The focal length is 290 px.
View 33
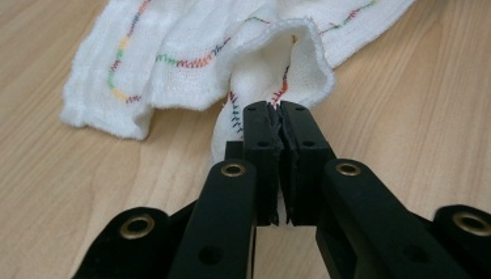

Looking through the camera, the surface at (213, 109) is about 16.7 cm away.
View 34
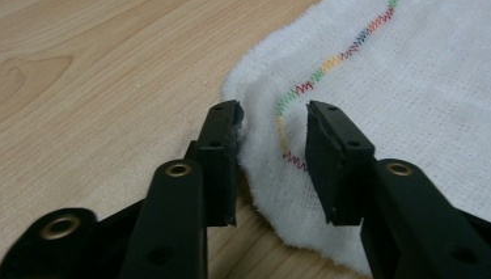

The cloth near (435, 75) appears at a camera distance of 13.0 cm.
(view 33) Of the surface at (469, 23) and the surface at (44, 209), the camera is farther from the surface at (469, 23).
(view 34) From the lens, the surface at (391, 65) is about 13.2 cm away.
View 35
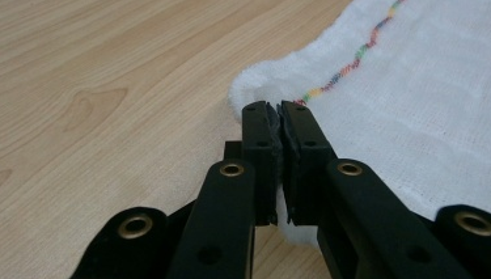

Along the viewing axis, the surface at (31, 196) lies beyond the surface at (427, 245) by 8.1 cm.
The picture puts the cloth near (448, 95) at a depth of 16.7 cm.
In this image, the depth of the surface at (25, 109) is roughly 15.5 cm.
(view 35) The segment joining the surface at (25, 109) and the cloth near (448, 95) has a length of 24.1 cm.
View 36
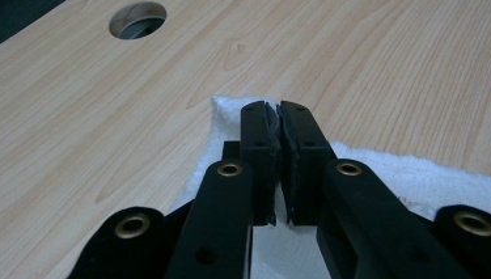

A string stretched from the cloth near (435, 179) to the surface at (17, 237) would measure 22.6 cm.
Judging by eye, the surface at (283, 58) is 20.2 cm from the camera.
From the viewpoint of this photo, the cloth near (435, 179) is 14.8 cm away.
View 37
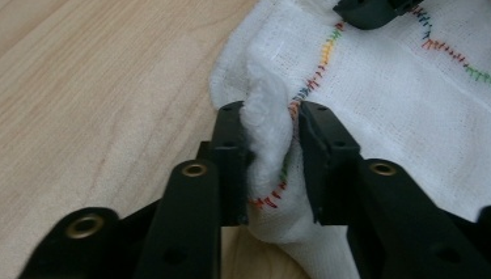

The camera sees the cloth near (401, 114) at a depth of 10.5 cm.
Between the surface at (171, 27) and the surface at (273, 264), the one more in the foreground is the surface at (273, 264).
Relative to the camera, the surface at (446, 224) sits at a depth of 5.1 cm.
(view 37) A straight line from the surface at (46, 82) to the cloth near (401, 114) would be 13.9 cm long.
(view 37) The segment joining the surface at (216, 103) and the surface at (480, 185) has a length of 9.9 cm.
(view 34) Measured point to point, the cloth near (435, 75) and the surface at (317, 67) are 6.1 cm apart.
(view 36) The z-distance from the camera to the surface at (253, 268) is 13.5 cm.
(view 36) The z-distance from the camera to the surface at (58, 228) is 15.7 cm.
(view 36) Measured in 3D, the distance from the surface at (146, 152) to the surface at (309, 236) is 10.6 cm.
